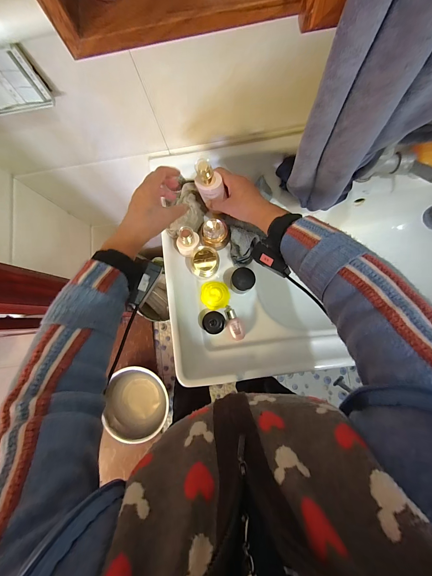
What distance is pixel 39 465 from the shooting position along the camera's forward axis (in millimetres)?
212

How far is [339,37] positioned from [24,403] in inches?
16.31

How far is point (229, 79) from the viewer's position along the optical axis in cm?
39.2

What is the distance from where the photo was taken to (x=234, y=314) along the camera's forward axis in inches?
21.92

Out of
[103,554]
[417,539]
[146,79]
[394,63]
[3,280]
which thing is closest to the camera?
[417,539]

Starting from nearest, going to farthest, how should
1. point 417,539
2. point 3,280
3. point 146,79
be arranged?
point 417,539
point 146,79
point 3,280

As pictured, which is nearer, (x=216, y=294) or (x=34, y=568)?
(x=34, y=568)

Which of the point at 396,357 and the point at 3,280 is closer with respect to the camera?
the point at 396,357

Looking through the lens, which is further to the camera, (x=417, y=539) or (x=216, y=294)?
(x=216, y=294)

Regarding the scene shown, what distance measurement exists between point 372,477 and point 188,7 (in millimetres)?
364

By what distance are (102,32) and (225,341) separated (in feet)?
1.61

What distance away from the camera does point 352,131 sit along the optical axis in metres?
0.29

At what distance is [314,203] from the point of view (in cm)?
52.1

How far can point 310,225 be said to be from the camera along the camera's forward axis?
36.3cm

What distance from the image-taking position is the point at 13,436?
22.4cm

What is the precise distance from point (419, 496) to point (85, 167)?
26.44 inches

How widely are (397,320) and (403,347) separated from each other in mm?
28

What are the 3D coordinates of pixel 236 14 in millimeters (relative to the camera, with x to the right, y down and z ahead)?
(17, -225, 208)

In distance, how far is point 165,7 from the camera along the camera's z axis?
0.683ft

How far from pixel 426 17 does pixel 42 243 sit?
71.8cm

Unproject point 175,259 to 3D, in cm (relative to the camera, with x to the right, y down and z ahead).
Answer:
(-8.9, -6.3, 56.1)

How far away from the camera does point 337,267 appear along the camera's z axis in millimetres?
318

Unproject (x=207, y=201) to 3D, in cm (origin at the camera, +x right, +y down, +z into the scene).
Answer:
(-1.7, -17.5, 51.9)
